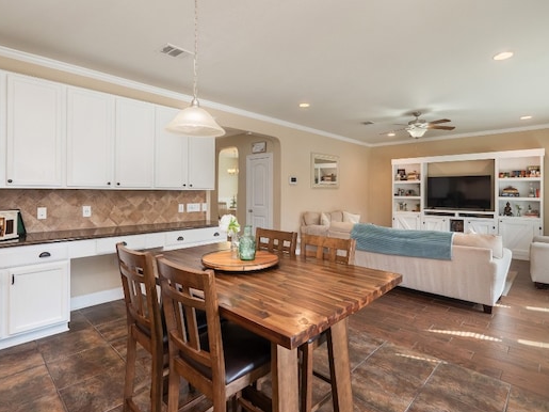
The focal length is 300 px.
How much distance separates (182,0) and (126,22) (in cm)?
61

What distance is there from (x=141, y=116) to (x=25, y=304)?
2.17 metres

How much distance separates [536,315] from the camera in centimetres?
322

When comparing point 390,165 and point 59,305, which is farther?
point 390,165

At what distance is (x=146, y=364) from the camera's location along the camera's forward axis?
237cm

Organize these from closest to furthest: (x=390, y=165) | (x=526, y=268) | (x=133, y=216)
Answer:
(x=133, y=216)
(x=526, y=268)
(x=390, y=165)

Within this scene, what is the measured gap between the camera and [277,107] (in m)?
4.73

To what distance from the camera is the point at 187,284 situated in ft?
3.99

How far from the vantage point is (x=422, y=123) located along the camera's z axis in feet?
16.3

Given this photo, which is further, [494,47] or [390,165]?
[390,165]

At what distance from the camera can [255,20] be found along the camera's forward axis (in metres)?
2.37

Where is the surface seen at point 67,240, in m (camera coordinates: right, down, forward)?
(-1.90, 0.32, 2.84)

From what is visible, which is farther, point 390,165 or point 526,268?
point 390,165

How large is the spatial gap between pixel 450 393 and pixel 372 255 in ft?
6.79

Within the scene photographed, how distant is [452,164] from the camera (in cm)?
699

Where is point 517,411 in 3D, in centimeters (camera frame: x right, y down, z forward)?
(148, 125, 184)

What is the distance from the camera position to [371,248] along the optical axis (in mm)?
3972

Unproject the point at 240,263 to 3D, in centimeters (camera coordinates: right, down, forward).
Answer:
(-21, 35, 188)

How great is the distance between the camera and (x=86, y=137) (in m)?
3.17

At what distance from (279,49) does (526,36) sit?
216 cm

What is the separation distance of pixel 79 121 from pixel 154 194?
4.11 ft

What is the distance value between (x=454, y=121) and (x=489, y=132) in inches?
62.4

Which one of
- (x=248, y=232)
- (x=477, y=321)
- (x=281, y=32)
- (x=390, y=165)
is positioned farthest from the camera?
(x=390, y=165)
